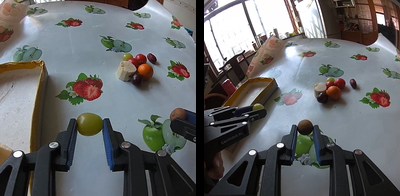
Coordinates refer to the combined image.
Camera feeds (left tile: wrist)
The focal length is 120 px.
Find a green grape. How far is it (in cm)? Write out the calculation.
Pixel: (89, 124)
Endpoints: (89, 112), (89, 136)
Span in pixels = 136 - 112 = 24 px
Physical span ≈ 2.3 cm
Distance = focal length · physical span / span in pixels = 120 · 2.3 / 24 = 11.5 cm
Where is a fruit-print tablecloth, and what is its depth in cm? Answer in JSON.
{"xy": [95, 31], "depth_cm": 34.7}
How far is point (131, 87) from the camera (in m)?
0.23
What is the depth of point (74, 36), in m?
0.32
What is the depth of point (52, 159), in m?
0.07
